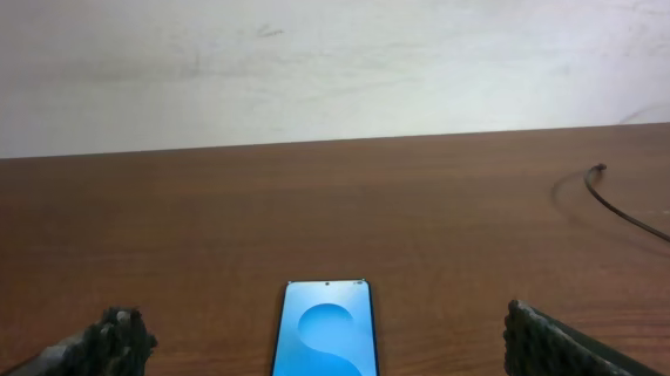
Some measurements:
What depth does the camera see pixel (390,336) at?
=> about 29.3 cm
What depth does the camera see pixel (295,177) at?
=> about 51.8 cm
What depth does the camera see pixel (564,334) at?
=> about 7.8 cm
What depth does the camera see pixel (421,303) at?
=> about 32.0 cm
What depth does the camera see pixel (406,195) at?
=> about 46.9 cm
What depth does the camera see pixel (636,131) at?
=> about 60.8 cm
